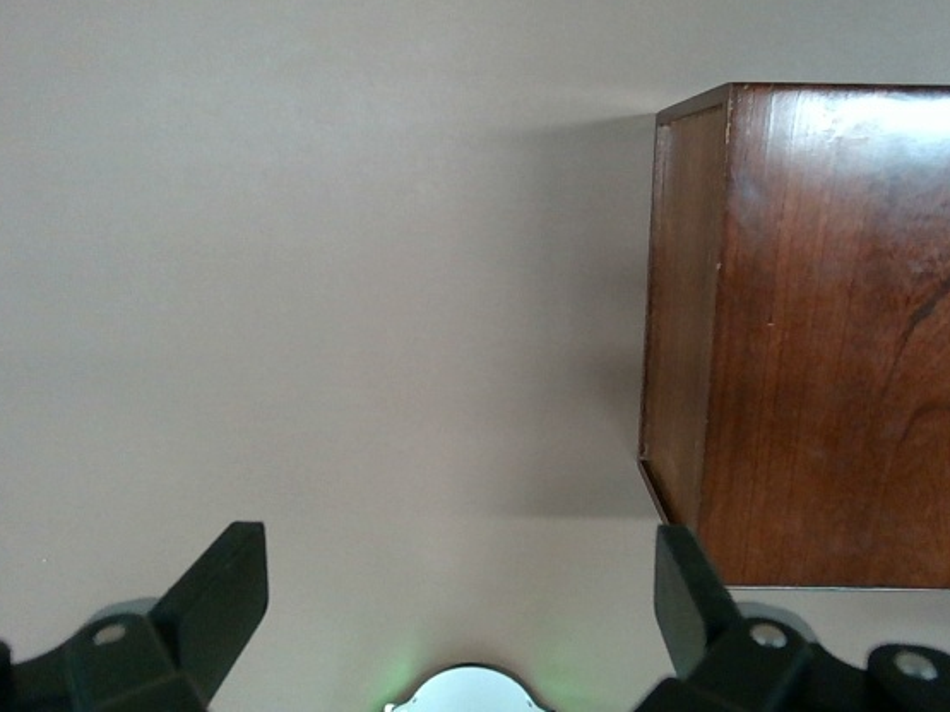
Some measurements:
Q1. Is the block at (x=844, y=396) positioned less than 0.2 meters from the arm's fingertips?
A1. no

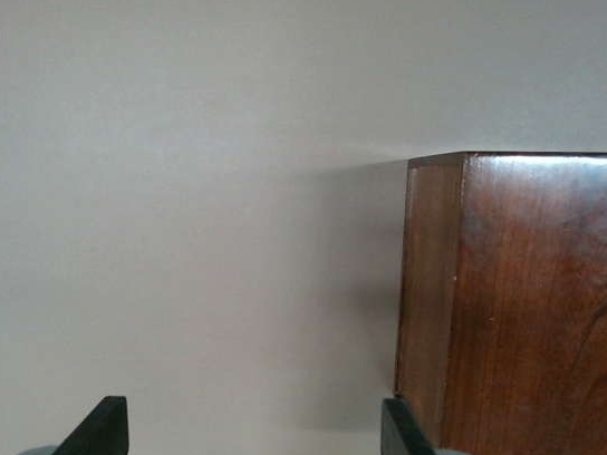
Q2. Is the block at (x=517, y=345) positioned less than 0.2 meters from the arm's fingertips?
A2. no

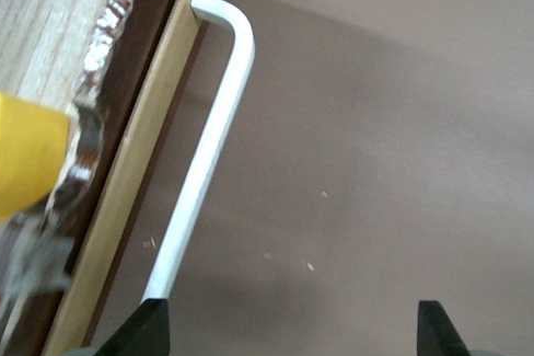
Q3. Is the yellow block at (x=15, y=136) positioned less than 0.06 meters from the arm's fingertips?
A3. no

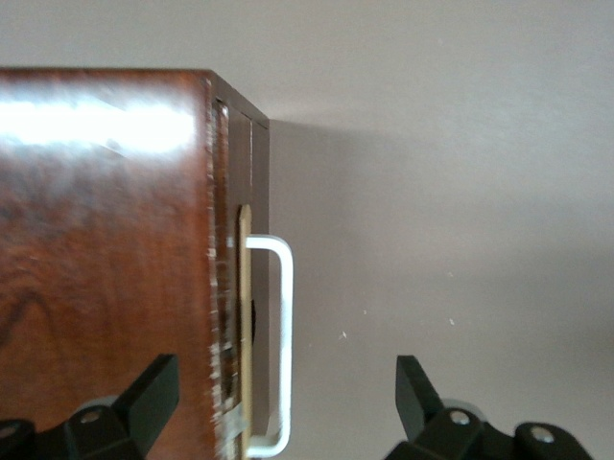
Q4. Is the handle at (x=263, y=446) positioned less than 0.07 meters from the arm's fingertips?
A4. no

